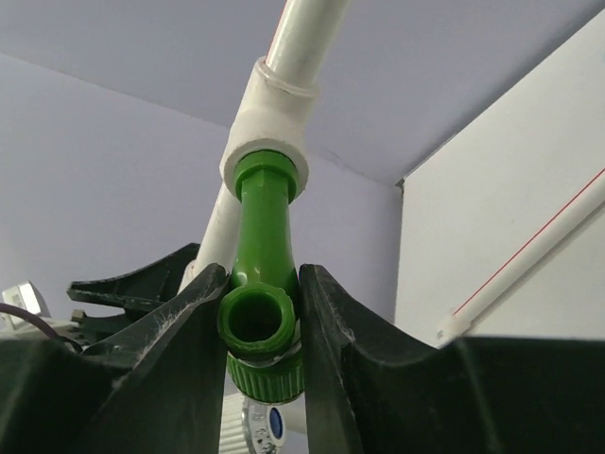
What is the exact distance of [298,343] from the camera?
12.4 centimetres

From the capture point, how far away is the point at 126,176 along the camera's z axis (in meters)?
0.765

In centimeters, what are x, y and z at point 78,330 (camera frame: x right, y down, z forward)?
(-18.8, 8.7, 32.9)

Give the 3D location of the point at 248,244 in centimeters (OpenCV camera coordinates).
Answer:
(-1.9, 0.6, 13.7)

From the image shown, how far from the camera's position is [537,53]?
624mm

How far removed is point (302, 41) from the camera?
16.9cm

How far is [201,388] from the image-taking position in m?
0.099

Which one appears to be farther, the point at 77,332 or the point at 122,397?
the point at 77,332

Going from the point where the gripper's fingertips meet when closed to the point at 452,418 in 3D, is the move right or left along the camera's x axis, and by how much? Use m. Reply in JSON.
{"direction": "right", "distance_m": 0.029}

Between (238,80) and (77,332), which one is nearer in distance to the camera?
(77,332)

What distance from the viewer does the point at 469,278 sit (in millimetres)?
618

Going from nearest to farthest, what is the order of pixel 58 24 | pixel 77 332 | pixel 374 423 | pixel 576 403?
pixel 576 403
pixel 374 423
pixel 77 332
pixel 58 24

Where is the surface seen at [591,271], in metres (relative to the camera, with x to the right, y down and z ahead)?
(0.298, 0.046, 0.441)

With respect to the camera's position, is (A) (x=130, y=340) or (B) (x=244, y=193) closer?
(A) (x=130, y=340)

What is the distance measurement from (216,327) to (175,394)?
4.7 centimetres

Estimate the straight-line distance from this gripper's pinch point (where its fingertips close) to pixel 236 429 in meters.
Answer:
0.097

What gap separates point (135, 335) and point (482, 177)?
67.2cm

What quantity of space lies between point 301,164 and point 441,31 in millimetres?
557

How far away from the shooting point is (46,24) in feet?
2.315

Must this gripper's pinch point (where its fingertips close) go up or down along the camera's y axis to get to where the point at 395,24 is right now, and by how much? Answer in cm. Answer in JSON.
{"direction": "up", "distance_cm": 32.4}

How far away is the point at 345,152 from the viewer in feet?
2.983

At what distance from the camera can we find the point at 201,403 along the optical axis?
0.321 feet

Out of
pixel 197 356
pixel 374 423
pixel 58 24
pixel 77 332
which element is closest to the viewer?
pixel 374 423

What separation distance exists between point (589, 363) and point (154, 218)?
2.552 feet

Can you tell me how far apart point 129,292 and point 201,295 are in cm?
27.2

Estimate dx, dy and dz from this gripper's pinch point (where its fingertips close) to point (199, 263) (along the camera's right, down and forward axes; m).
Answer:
(-0.054, 0.006, 0.116)

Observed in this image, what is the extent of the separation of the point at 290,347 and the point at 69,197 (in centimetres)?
72.9
